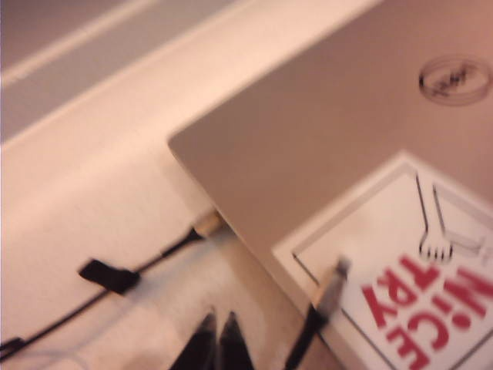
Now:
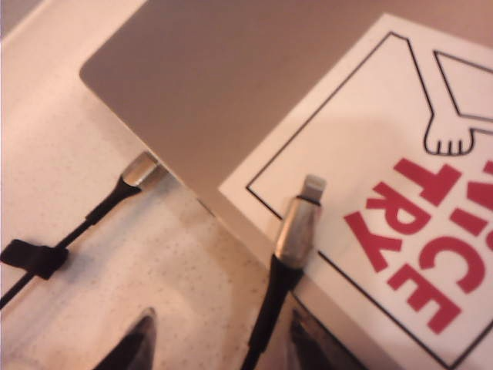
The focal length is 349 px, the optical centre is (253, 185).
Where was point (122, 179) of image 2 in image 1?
[192, 227]
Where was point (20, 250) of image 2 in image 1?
[100, 270]
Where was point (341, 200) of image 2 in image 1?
[359, 275]
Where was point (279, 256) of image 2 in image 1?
[315, 306]
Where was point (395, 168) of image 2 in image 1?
[398, 261]
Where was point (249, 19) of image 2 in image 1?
[304, 130]
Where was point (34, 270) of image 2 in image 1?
[113, 286]
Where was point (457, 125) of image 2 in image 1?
[442, 238]
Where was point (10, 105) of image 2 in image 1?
[93, 147]
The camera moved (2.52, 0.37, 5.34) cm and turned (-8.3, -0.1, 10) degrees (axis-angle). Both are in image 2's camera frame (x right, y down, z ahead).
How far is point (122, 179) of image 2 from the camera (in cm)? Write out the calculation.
Same point in image 1: (192, 227)
Lens distortion: small
Without the rotation = (192, 227) rotated by (8.3, 0.1, -10) degrees = (197, 186)
Shift in x = 197 - 122 = 75 px
Pixels from centre = 197 - 253 = -56 px
Depth = (focal length × move right - pixels from centre × move ahead) / shift = (349 × 2.52 - (-56) × 5.34) / 75 = (879.48 - (-299.04)) / 75 = 1178.52 / 75 = 15.7 cm
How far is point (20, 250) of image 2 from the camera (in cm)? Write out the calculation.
Same point in image 1: (100, 270)
Lens distortion: small
Without the rotation = (100, 270) rotated by (8.3, 0.1, -10) degrees = (117, 242)
Shift in x = 117 - 20 = 97 px
Pixels from centre = 117 - 253 = -136 px
Depth = (focal length × move right - pixels from centre × move ahead) / shift = (349 × 2.52 - (-136) × 5.34) / 97 = (879.48 - (-726.24)) / 97 = 1605.72 / 97 = 16.6 cm
